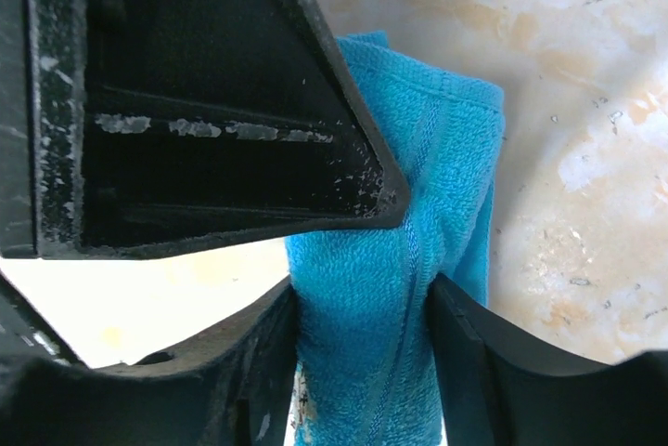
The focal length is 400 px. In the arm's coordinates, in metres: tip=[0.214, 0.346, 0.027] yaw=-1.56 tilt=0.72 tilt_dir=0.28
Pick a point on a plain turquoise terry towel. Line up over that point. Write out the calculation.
Plain turquoise terry towel: pixel (364, 271)
Spot straight below the gripper: (369, 280)
Error right in the picture ≈ 0.006 m
Error up in the picture ≈ 0.013 m
Picture right, in the arm's axes = (cos(yaw), sin(yaw)) = (cos(-1.56), sin(-1.56)) = (0.011, -1.000)
Picture up, in the arm's axes = (-sin(yaw), cos(yaw)) = (1.000, 0.011)
Move = error right · picture right + error up · picture up = 0.006 · (0.011, -1.000) + 0.013 · (1.000, 0.011) = (0.013, -0.006) m
Target = tip + move = (0.214, 0.346) + (0.013, -0.006) = (0.227, 0.340) m
Length of the move = √(0.013² + (-0.006)²) = 0.014 m
Lined up before moving (within 0.02 m)? 0.014 < 0.02, so yes
